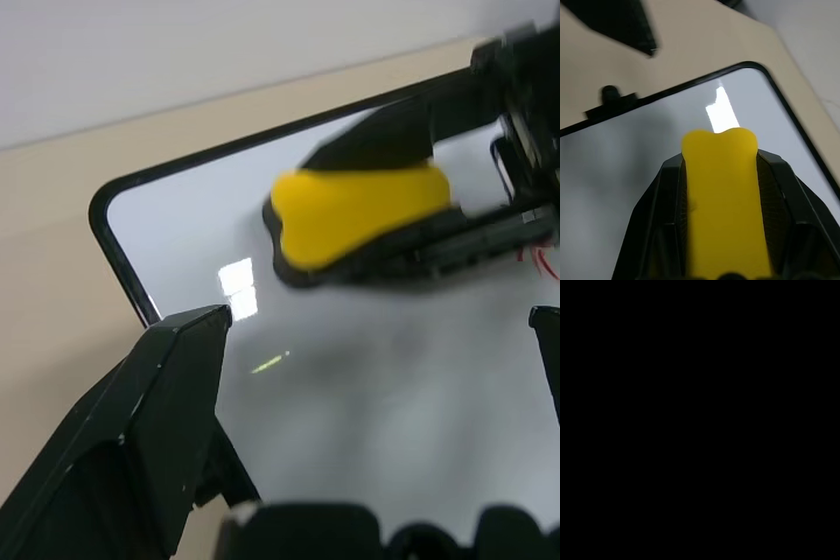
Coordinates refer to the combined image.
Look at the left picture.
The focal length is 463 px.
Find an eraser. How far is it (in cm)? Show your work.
Position in the image: (357, 210)
Endpoints: (271, 235), (449, 195)
Size in pixels = √((449 − 271)² + (235 − 195)²) = 182 px
Physical size ≈ 5.8 cm
Distance from the camera = focal length × physical size ÷ size in pixels = 463 × 5.8 ÷ 182 = 14.8 cm
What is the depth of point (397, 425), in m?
0.139
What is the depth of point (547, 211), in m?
0.134
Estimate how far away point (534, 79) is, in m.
0.123
